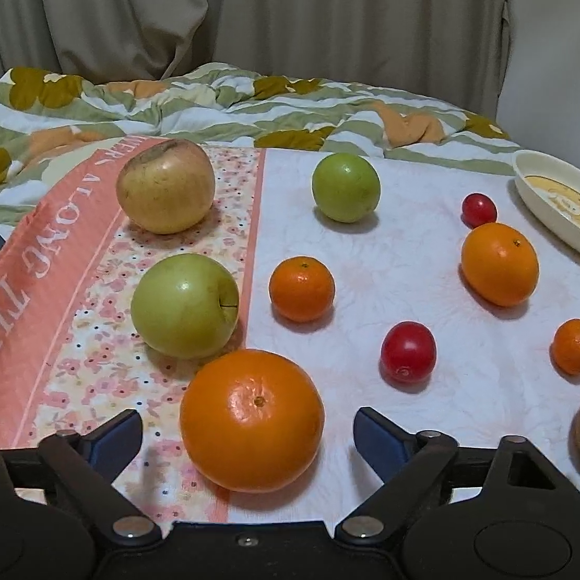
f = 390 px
Q1. With col = int(2 * x / width), which index would the yellow apple get, column 0 or column 1? Return JSON.
A1. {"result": "column 0"}

Q2. To slip past the yellow apple without contact, should the gripper travel along the right or left part of the frame? Return JSON.
A2. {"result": "right"}

Q3. If the camera focused exactly on the large orange at column 250, row 419, would the yellow apple be blurred because it lies in front of the focus or behind the focus? Return JSON.
A3. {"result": "behind the focus"}

